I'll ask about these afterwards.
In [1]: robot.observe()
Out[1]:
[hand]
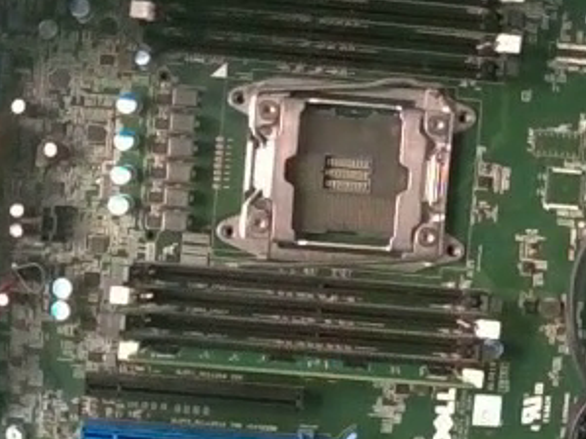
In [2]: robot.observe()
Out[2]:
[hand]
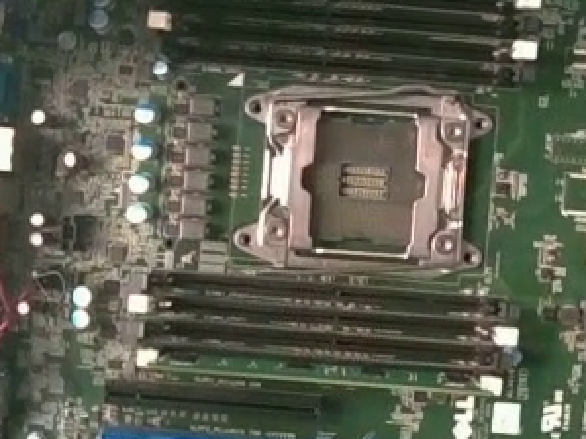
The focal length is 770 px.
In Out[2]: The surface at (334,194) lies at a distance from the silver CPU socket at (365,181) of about 0.6 inches.
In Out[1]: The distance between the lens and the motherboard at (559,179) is 12.9 inches.
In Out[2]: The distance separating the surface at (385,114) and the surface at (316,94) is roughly 1.2 inches.
